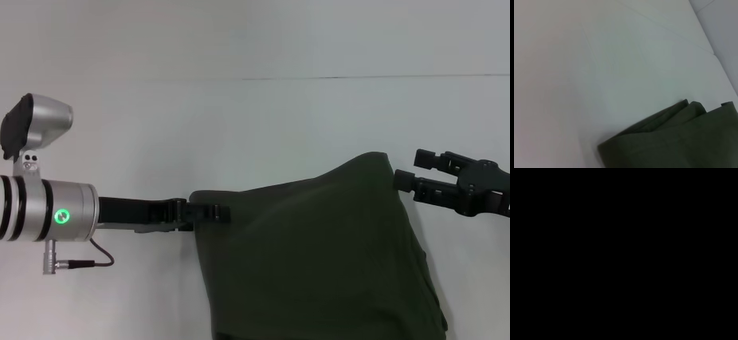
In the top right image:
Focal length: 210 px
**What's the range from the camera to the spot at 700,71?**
The depth is 56.7 cm.

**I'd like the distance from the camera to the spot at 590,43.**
It's roughly 27.2 cm from the lens.

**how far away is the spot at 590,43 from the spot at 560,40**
Approximately 4.5 cm.

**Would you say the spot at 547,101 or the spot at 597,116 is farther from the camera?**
The spot at 597,116 is deeper.

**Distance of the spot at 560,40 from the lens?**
Looks like 23.6 cm.

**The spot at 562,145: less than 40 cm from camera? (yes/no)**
Yes

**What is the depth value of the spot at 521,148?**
I'd estimate 15.5 cm.

